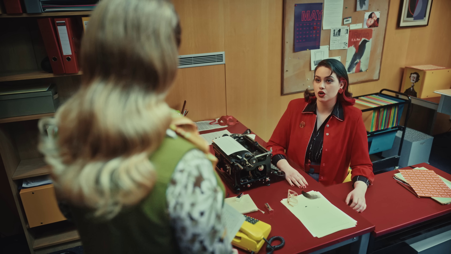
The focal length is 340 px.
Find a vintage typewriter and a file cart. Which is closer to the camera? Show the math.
Vintage typewriter: at (246, 163), depth ≈ 133.4 cm
File cart: at (388, 133), depth ≈ 235.2 cm
Comparison: 133.4 < 235.2
Closer to the camera: vintage typewriter
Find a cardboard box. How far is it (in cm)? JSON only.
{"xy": [41, 205], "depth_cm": 181.0}
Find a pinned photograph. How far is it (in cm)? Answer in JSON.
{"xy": [358, 50], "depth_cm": 255.8}
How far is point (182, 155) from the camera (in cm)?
75.1
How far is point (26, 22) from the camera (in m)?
1.738
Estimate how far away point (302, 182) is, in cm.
139.7
